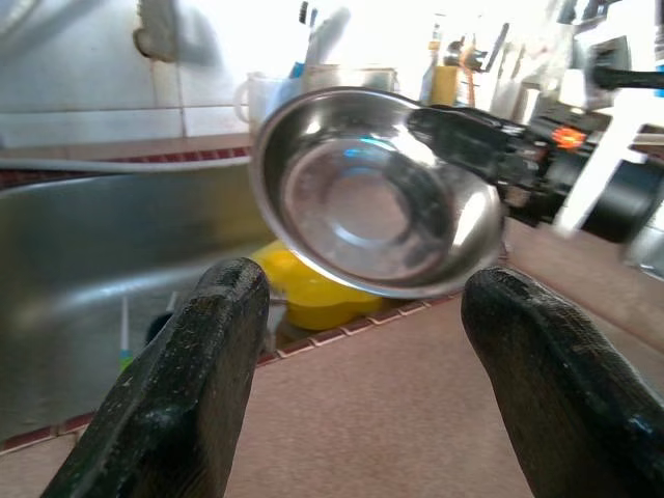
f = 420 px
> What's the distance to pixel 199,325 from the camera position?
The camera sees pixel 199,325 at a depth of 69 millimeters.
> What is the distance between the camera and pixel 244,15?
Measured from the camera, pixel 244,15 is 507 millimeters away.
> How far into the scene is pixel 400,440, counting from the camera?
The distance from the camera to pixel 400,440 comes out to 175 millimeters.
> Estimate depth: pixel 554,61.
Seen from the camera, pixel 554,61 lies at a depth of 628 millimeters.
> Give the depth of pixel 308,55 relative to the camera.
In camera coordinates, pixel 308,55 has a depth of 573 millimeters.
